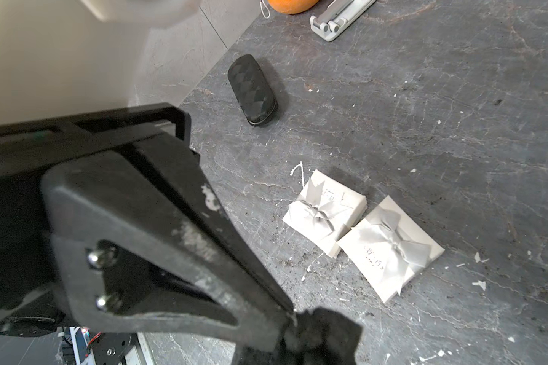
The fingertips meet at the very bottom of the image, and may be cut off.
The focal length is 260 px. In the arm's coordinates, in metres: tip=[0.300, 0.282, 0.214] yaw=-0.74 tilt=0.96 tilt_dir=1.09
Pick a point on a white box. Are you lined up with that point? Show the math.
White box: at (373, 247)
Going straight down, the gripper lands at: (375, 341)
Error right in the image ≈ 0.011 m
Error up in the image ≈ 0.079 m
Image right, in the arm's axes = (cos(yaw), sin(yaw)) = (cos(-0.74), sin(-0.74)) = (0.738, -0.674)
Image up, in the arm's axes = (-sin(yaw), cos(yaw)) = (0.674, 0.738)
Move = error right * image right + error up * image up = 0.011 * (0.738, -0.674) + 0.079 * (0.674, 0.738) = (0.061, 0.051) m
New position = tip + move = (0.300, 0.282) + (0.061, 0.051) = (0.361, 0.333) m
Length of the move = sqrt(0.061^2 + 0.051^2) = 0.080 m
Lined up (within 0.02 m)? 0.080 >= 0.02, so no
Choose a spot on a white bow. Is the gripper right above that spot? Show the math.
White bow: at (408, 252)
Going straight down, the gripper lands at: (375, 341)
Error right in the image ≈ 0.044 m
Error up in the image ≈ 0.071 m
Image right, in the arm's axes = (cos(yaw), sin(yaw)) = (cos(-0.74), sin(-0.74)) = (0.738, -0.674)
Image up, in the arm's axes = (-sin(yaw), cos(yaw)) = (0.674, 0.738)
Move = error right * image right + error up * image up = 0.044 * (0.738, -0.674) + 0.071 * (0.674, 0.738) = (0.080, 0.023) m
New position = tip + move = (0.300, 0.282) + (0.080, 0.023) = (0.380, 0.305) m
Length of the move = sqrt(0.080^2 + 0.023^2) = 0.083 m
Lined up (within 0.02 m)? 0.083 >= 0.02, so no
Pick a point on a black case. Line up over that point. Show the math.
Black case: at (251, 87)
Going straight down, the gripper lands at: (375, 341)
Error right in the image ≈ -0.154 m
Error up in the image ≈ 0.345 m
Image right, in the arm's axes = (cos(yaw), sin(yaw)) = (cos(-0.74), sin(-0.74)) = (0.738, -0.674)
Image up, in the arm's axes = (-sin(yaw), cos(yaw)) = (0.674, 0.738)
Move = error right * image right + error up * image up = -0.154 * (0.738, -0.674) + 0.345 * (0.674, 0.738) = (0.119, 0.358) m
New position = tip + move = (0.300, 0.282) + (0.119, 0.358) = (0.419, 0.640) m
Length of the move = sqrt(0.119^2 + 0.358^2) = 0.377 m
Lined up to begin with (within 0.02 m)? 0.377 >= 0.02, so no
